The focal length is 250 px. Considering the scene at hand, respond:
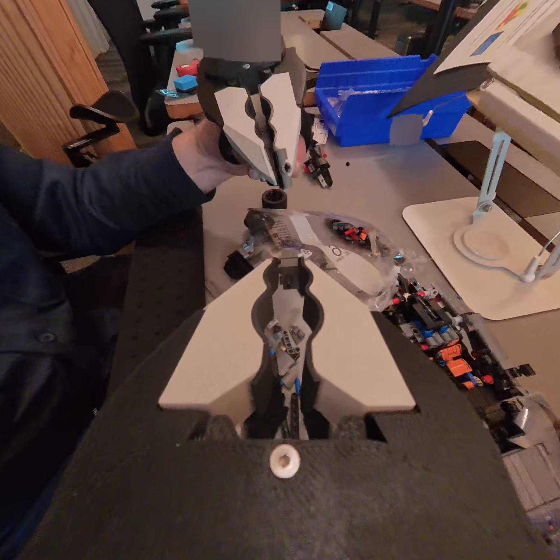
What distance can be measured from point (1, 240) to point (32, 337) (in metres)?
0.11

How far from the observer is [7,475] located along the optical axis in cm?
25.4

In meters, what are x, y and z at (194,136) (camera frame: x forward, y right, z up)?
(0.310, -0.100, 0.170)

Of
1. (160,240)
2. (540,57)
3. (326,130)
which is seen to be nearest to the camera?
(540,57)

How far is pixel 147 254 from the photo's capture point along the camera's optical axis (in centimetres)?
36.7

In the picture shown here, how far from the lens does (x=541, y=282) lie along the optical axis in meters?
0.33

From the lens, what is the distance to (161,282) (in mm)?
335

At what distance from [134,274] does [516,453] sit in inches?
16.91

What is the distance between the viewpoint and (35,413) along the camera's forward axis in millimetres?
261

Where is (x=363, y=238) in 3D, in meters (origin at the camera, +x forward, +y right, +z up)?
(0.355, 0.118, 0.058)

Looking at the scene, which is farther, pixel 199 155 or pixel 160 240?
pixel 160 240

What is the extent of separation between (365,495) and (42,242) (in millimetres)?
485

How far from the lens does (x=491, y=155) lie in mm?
332

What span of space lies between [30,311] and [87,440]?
329 mm

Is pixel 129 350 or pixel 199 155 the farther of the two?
pixel 199 155

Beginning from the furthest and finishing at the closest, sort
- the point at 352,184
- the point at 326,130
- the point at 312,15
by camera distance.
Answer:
1. the point at 312,15
2. the point at 326,130
3. the point at 352,184

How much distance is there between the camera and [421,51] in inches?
98.79

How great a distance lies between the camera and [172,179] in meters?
0.34

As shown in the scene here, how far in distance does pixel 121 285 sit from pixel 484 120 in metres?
1.38

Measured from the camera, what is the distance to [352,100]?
48.7 centimetres

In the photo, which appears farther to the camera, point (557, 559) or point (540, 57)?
point (540, 57)

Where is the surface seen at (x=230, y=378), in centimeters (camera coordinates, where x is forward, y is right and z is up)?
(6.9, -1.3, -2.7)

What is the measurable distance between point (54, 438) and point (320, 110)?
0.75m
